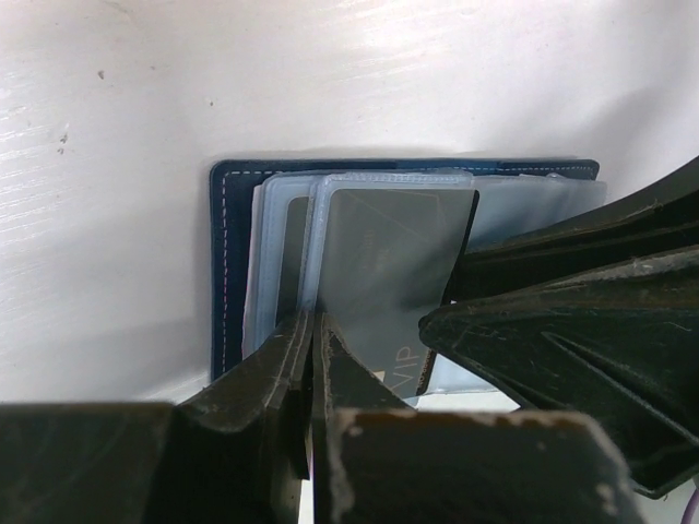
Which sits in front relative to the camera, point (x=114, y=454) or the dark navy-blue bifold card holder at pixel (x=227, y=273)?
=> point (x=114, y=454)
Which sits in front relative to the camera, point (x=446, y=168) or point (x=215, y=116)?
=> point (x=215, y=116)
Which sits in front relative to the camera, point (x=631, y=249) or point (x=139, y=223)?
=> point (x=139, y=223)
